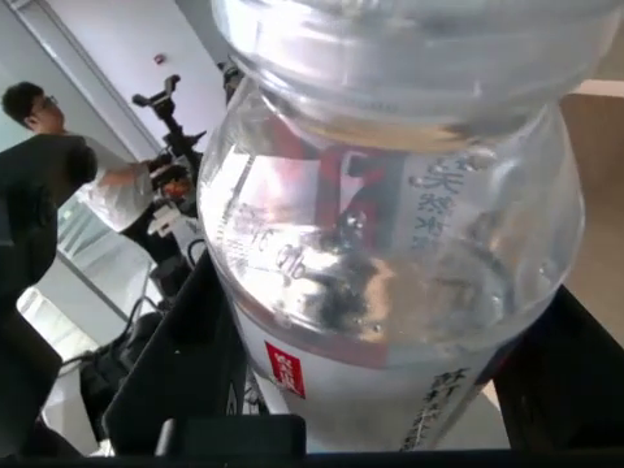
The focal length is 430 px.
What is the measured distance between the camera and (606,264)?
677 mm

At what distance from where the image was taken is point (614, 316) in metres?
0.595

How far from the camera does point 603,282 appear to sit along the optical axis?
2.149 feet

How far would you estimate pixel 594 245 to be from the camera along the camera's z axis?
72.2cm
